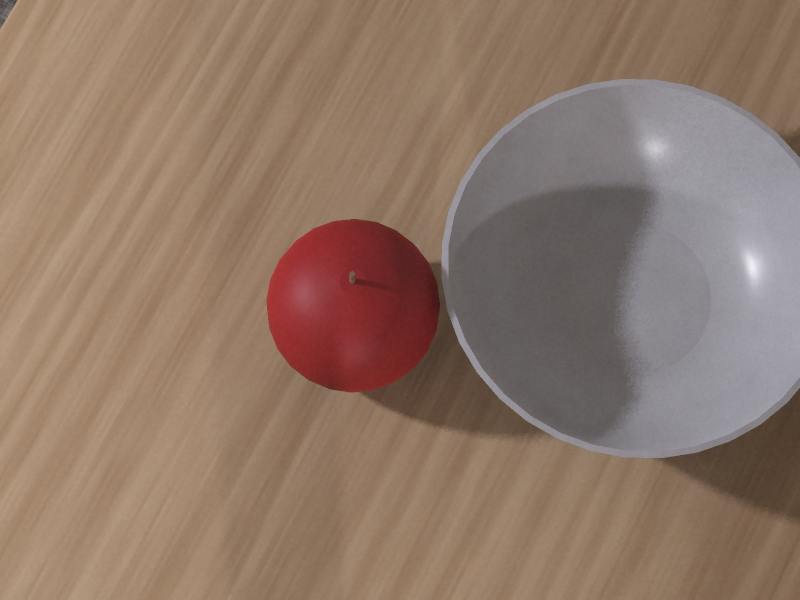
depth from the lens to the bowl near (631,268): 1.22 m
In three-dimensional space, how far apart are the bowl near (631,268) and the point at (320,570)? 0.20 m
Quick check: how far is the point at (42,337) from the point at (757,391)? 0.33 m
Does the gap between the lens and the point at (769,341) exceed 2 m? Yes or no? no
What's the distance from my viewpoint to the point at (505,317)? 1.20 m
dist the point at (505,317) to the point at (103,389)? 0.19 m
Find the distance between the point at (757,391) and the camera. 1.18 m
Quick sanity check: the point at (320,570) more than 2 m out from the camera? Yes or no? no
